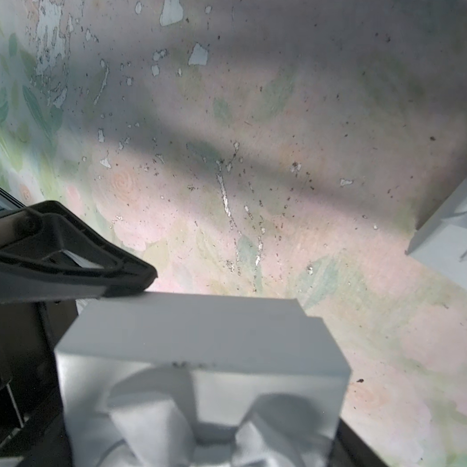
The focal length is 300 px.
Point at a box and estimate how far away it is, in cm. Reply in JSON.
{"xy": [195, 379], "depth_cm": 7.3}
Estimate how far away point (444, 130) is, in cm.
15.1
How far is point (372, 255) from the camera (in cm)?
19.1
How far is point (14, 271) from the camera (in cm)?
10.5
